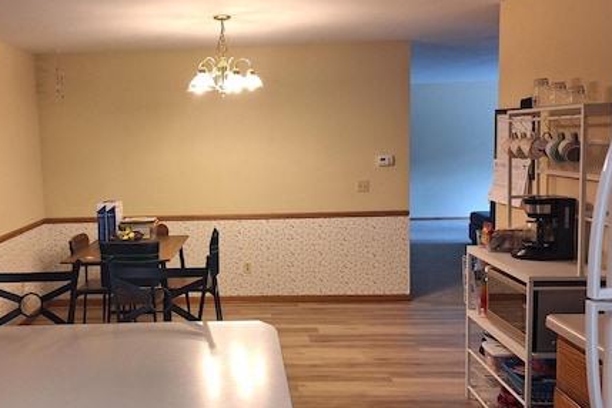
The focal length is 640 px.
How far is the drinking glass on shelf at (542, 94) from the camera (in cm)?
335.5
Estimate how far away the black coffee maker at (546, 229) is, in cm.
287.7
